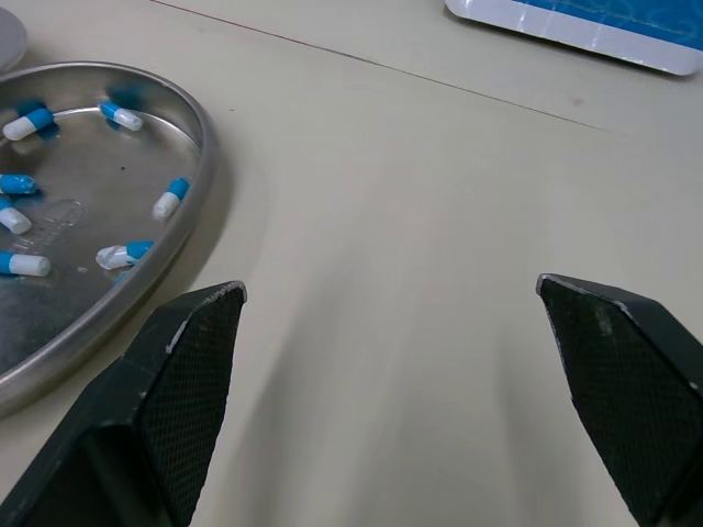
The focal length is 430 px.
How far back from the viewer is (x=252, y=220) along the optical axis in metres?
0.175

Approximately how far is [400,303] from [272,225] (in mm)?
60

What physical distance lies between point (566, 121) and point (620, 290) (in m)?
0.207

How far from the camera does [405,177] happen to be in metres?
0.203

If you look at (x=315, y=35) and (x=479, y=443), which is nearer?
(x=479, y=443)

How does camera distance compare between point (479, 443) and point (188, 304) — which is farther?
point (479, 443)

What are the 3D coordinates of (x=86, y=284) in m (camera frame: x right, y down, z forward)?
(-0.097, 0.007, 0.154)

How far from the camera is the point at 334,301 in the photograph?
15.7cm

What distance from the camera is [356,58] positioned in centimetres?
26.5

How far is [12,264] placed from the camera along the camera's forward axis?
0.496ft

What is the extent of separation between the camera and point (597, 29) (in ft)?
0.956

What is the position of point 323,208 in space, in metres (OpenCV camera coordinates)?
(-0.012, -0.024, 0.184)

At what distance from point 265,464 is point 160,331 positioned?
72 mm

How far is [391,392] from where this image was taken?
13.9 centimetres

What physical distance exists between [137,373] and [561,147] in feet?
0.788

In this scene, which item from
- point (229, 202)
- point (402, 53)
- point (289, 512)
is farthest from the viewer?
point (402, 53)

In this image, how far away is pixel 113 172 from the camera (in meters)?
0.188

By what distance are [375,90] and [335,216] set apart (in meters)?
0.105

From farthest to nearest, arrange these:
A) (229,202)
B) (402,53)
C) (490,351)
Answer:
(402,53)
(229,202)
(490,351)

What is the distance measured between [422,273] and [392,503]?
83 mm

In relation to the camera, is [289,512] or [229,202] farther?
[229,202]

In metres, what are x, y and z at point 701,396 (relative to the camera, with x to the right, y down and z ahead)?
(0.047, 0.018, 0.056)

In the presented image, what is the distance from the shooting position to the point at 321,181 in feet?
0.634
